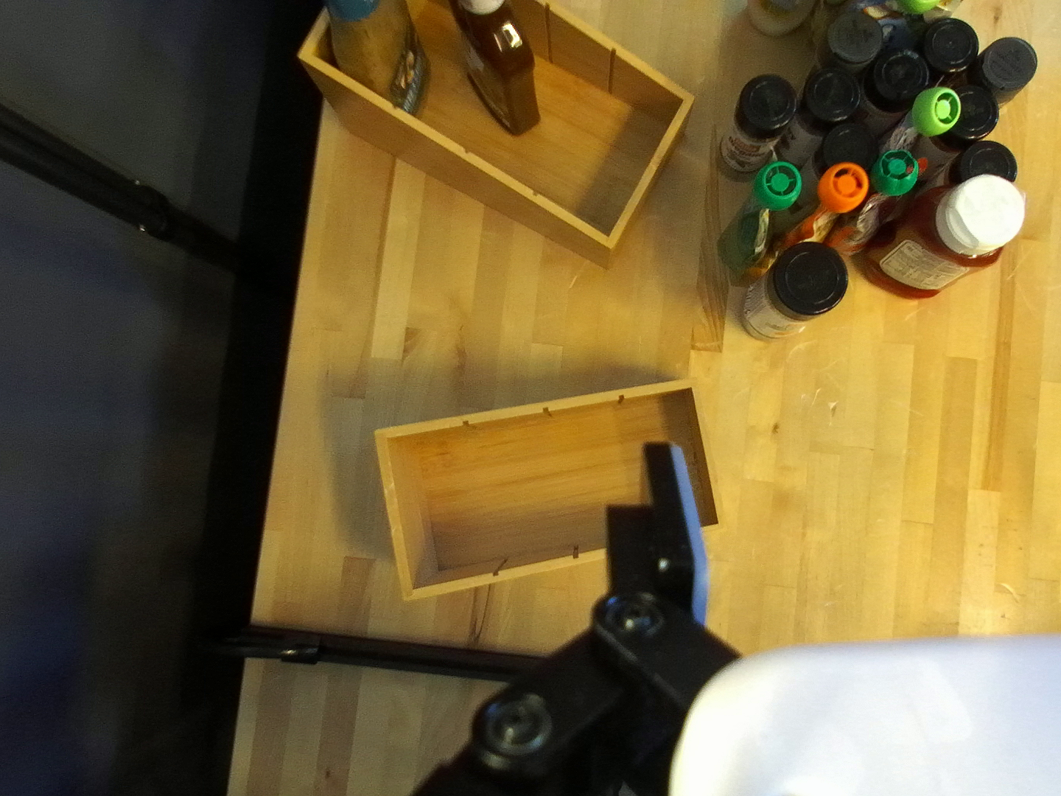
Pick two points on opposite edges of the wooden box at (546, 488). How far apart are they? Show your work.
Physical span ≈ 26.3 cm
Opposite edges: (388, 515), (707, 462)
Span in the image = √((707 − 388)² + (515 − 462)²) = 323 px
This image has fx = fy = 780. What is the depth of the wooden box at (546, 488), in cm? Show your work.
Distance from the camera = focal length × physical span / span in the image = 780 × 26.3 / 323 = 63.5 cm
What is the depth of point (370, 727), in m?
0.666
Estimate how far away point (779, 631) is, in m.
0.667
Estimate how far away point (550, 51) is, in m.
0.675
